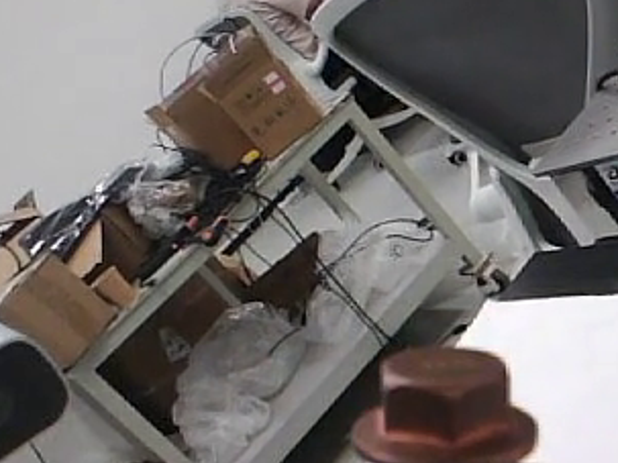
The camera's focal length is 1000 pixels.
Prompt: What's the camera depth reading for point <464, 443>? Measure in metres.
Response: 0.10 m

Prompt: Give me the depth of point <498, 66>. Measure in metres.
Response: 1.38 m

Prompt: Nearer to camera: point <145, 45>, or point <457, 286>?
Response: Point <457, 286>

Prompt: i need the depth for point <29, 147>
Measure in metres.
Response: 3.82 m

Prompt: Camera distance of point <192, 241>? Measure in metres.
Response: 2.48 m

Prompt: Range to point <21, 62>? Measure in metres.
Response: 3.84 m

Prompt: How far apart, point to point, are point <21, 62> and point <457, 286>? Measure in metres.
Response: 1.94 m

